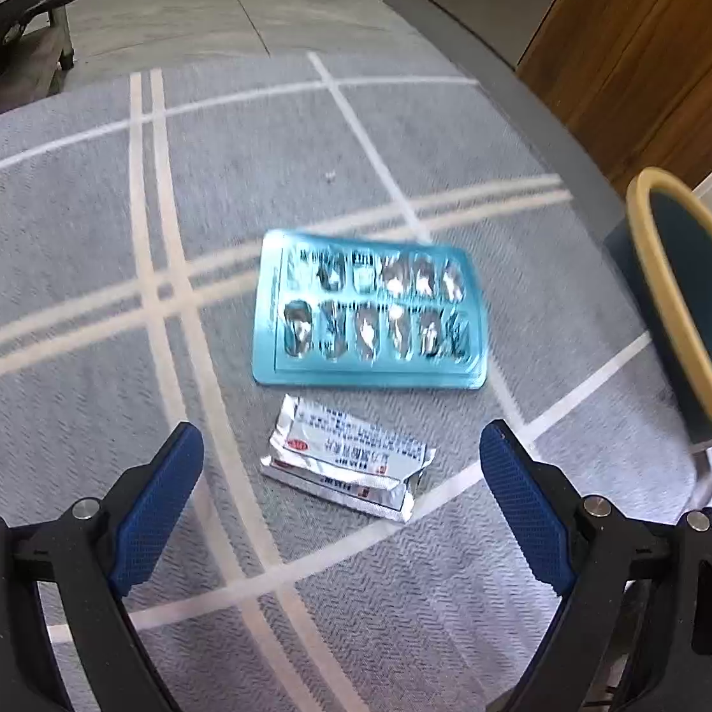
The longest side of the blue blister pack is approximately 0.097 m.
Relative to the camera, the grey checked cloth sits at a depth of 0.140 m.
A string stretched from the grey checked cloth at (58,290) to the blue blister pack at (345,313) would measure 0.128 m.
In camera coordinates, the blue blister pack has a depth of 0.154 m.
